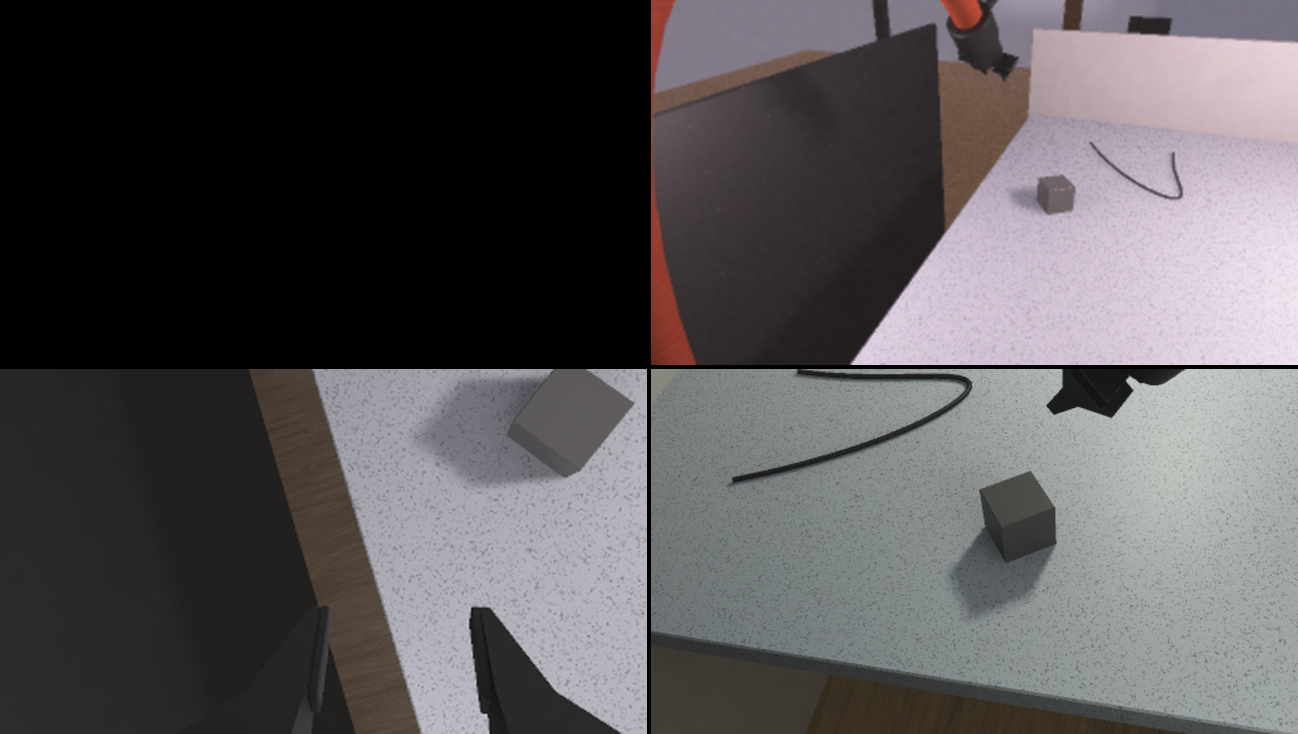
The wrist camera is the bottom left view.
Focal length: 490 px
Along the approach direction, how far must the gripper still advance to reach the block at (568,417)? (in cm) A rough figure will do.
21 centimeters.
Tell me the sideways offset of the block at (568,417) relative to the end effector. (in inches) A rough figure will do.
4 inches right.
